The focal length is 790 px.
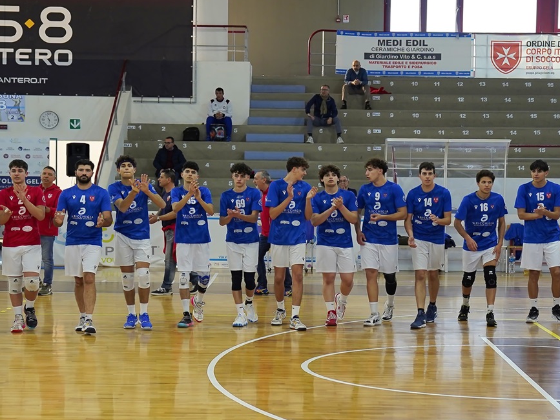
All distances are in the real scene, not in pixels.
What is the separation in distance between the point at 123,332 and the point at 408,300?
5.16 m

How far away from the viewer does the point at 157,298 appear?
1293cm

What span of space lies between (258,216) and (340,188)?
226 cm

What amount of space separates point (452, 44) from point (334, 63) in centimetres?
450

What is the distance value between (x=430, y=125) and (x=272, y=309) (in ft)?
38.9

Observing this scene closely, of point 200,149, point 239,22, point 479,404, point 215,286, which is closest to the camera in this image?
point 479,404

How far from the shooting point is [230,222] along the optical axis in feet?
32.8

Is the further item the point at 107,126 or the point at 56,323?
the point at 107,126

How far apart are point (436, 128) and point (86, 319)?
550 inches

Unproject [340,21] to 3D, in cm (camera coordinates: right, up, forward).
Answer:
(208, 653, 2703)

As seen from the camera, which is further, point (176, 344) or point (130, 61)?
point (130, 61)

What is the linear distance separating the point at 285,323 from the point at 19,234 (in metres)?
3.54

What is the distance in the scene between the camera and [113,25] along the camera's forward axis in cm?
2232

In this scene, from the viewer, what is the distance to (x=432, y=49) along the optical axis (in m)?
23.9

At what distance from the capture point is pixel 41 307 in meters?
11.9

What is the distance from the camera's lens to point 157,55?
22.4 meters

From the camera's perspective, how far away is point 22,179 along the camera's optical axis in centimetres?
957

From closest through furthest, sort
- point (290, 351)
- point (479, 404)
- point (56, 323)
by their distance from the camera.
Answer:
point (479, 404) < point (290, 351) < point (56, 323)

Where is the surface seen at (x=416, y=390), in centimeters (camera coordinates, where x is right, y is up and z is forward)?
(124, -164, 708)

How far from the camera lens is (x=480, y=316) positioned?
11233 millimetres

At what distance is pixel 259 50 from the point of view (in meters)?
27.1

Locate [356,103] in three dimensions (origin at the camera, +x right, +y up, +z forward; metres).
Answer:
(2.24, 3.10, 22.81)

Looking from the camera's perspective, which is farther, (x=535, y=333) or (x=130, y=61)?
(x=130, y=61)
